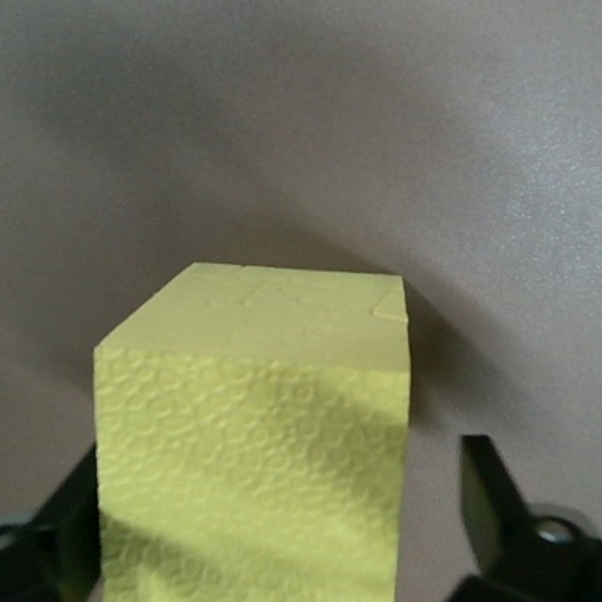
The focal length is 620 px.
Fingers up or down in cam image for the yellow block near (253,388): up
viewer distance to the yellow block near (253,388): 4in
